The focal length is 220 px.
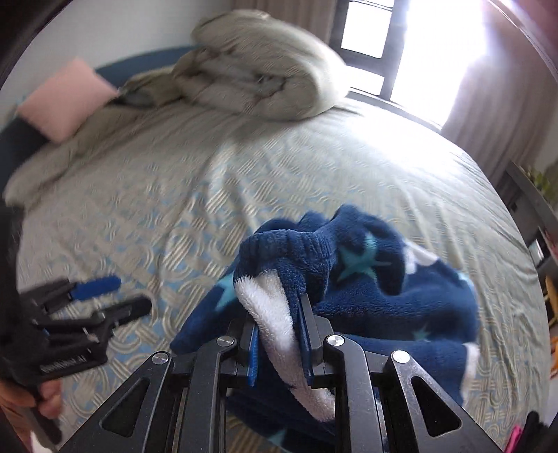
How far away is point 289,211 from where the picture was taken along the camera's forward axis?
1.139ft

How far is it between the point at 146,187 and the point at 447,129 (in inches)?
90.03

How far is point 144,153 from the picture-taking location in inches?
18.87

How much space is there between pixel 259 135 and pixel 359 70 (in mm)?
1874

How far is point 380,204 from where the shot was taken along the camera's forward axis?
14.76 inches

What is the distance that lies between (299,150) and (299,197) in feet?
0.595

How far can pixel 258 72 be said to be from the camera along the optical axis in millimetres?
515

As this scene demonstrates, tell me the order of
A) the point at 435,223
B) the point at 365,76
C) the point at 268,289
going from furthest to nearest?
the point at 365,76, the point at 435,223, the point at 268,289

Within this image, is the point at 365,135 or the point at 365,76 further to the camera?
the point at 365,76

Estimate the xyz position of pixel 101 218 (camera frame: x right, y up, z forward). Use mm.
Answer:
(-367, 52, 333)

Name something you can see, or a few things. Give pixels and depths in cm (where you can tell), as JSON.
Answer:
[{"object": "fleece pants", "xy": [366, 279]}, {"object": "bed", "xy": [244, 174], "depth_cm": 40.6}, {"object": "rolled duvet", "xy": [258, 66], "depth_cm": 49.5}, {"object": "bright window", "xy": [412, 45]}, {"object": "pink pillow", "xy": [66, 97]}]

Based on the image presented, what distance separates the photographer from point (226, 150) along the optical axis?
0.466m

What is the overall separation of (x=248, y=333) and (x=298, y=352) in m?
0.025

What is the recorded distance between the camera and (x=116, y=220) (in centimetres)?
32.7

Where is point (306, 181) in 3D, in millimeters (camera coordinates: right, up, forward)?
(50, 121, 404)

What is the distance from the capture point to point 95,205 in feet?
1.172

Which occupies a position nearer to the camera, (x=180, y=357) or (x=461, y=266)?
(x=180, y=357)

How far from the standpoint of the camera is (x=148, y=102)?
0.658m
